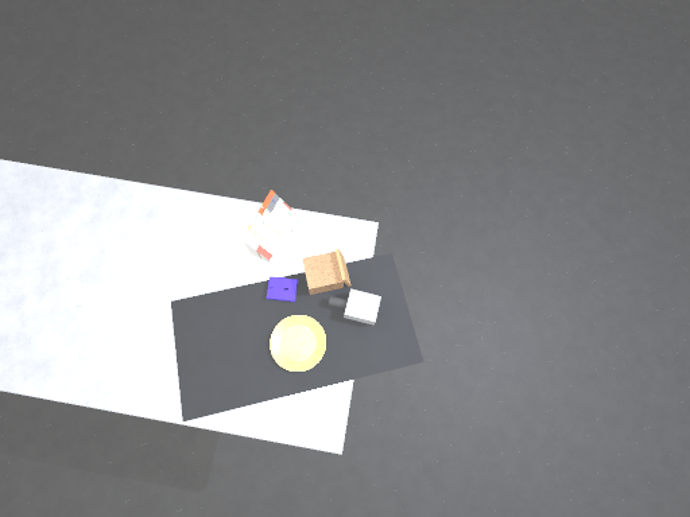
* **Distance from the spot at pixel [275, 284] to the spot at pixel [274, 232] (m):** 0.137
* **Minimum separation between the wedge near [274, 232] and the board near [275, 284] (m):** 0.038
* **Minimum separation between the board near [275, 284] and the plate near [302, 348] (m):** 0.035
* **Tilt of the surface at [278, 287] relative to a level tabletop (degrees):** 0
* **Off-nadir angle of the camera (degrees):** 19
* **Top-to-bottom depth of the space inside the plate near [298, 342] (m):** 0.008
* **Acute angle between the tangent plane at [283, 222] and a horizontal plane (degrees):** 55
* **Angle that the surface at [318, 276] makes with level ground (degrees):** 0
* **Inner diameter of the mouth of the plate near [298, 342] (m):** 0.133
